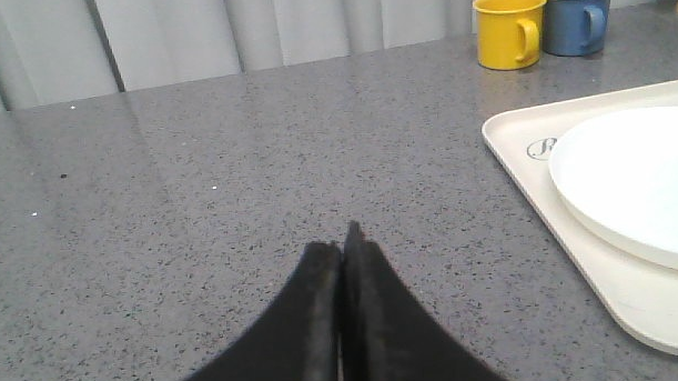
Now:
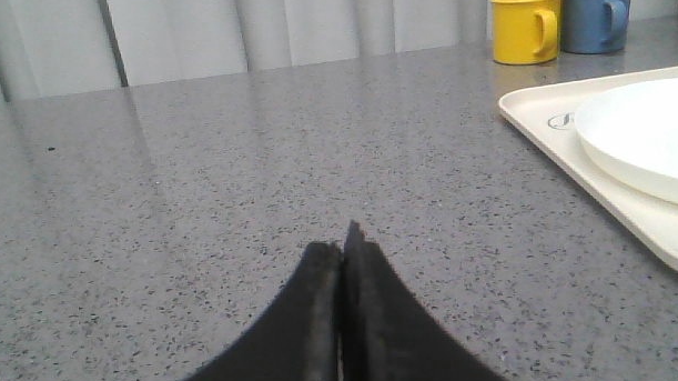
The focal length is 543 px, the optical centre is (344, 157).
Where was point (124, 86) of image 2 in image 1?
[121, 91]
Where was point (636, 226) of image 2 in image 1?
[597, 286]
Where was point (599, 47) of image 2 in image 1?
[580, 50]
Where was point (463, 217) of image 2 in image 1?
[449, 265]
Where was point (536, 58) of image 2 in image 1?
[519, 64]
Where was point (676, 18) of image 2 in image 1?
[655, 7]
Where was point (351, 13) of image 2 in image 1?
[340, 13]
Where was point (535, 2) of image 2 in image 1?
[517, 13]
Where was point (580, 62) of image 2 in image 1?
[561, 68]
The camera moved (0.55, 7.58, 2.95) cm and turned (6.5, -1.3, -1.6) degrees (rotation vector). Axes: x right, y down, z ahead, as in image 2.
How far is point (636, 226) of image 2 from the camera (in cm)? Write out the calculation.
Match in image 1: (597, 286)
Lens distortion: small
Without the rotation = (597, 286) rotated by (-6.5, 1.3, 1.6) degrees = (617, 363)
Disparity in y = 363 - 226 = 137 px
Pixels from centre = 363 - 157 = 206 px
Depth = (focal length × move down - pixels from centre × move ahead) / disparity = (543 × 7.58 - 206 × 2.95) / 137 = (4115.94 - 607.7) / 137 = 3508.24 / 137 = 25.6 cm
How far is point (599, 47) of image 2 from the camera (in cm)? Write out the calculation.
Match in image 1: (580, 50)
Lens distortion: small
Without the rotation = (580, 50) rotated by (-6.5, 1.3, 1.6) degrees = (593, 119)
Disparity in y = 119 - 47 = 72 px
Pixels from centre = 119 - 157 = -38 px
Depth = (focal length × move down - pixels from centre × move ahead) / disparity = (543 × 7.58 - (-38) × 2.95) / 72 = (4115.94 - (-112.1)) / 72 = 4228.04 / 72 = 58.7 cm
